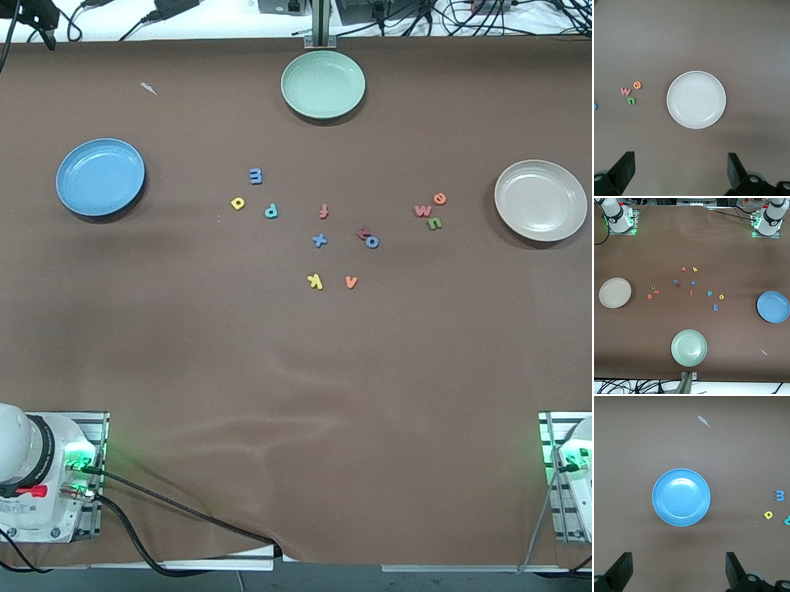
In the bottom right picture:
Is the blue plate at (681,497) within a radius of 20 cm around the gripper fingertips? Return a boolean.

False

